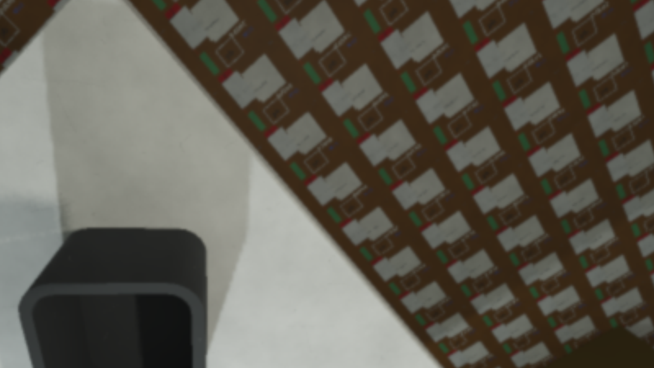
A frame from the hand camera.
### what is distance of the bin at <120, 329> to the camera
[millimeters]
about 280 millimeters

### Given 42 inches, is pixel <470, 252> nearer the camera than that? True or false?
false

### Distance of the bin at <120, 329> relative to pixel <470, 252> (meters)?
about 1.333 meters

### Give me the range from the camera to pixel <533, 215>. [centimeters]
about 144.8 centimeters

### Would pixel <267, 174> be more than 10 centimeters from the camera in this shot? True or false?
true

